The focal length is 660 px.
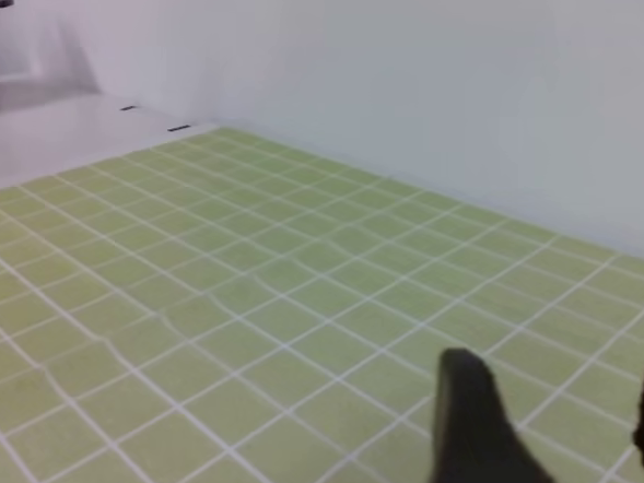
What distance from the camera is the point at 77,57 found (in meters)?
1.126

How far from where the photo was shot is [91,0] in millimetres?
1027

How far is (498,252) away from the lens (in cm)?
52.8

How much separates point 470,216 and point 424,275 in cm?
11.9

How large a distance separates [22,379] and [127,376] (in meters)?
0.062

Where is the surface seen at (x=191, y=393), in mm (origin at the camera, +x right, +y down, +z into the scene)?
(-74, 87, 377)

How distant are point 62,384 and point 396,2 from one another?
434 mm

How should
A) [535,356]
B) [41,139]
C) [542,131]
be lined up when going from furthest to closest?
[41,139], [542,131], [535,356]

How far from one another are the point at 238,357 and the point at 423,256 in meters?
0.187

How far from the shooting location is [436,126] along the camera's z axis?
0.625 metres

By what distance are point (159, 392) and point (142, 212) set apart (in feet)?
0.892

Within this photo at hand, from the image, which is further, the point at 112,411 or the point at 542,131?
the point at 542,131

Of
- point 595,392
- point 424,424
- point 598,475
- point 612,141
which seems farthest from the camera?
point 612,141

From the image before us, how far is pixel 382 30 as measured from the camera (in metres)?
0.635

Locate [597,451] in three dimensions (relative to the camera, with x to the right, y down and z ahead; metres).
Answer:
(0.137, 0.105, 0.333)

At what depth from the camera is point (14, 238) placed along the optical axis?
56.8 centimetres

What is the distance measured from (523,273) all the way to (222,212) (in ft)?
0.889

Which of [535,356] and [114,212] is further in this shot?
[114,212]

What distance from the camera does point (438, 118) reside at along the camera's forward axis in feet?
2.035

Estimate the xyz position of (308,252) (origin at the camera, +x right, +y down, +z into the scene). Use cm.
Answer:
(-1.1, 0.9, 53.3)

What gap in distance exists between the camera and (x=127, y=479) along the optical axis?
320mm

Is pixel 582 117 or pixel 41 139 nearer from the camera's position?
pixel 582 117

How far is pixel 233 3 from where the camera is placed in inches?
30.72
